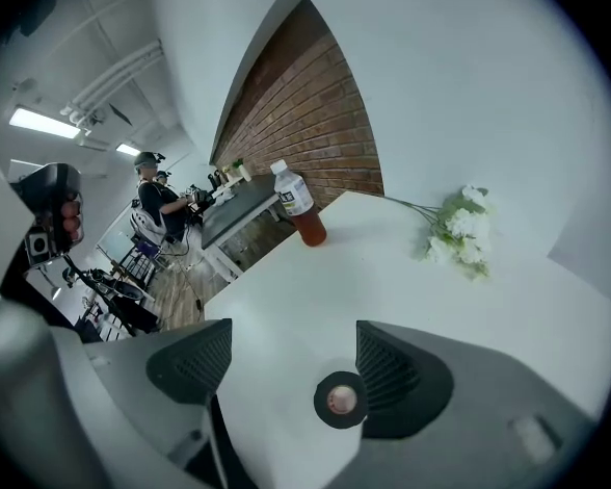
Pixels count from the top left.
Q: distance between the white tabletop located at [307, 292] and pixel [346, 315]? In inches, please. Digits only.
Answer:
3.7
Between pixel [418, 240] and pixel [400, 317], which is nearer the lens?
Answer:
pixel [400, 317]
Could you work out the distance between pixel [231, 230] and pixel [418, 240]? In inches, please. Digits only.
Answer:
32.3
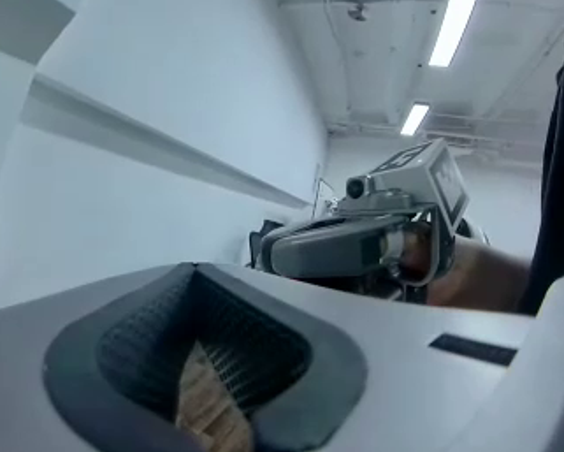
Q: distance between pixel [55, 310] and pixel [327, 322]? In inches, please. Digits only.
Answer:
3.0
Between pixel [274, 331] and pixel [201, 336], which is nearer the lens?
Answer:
pixel [274, 331]
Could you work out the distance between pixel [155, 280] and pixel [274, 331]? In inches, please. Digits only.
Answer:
1.9
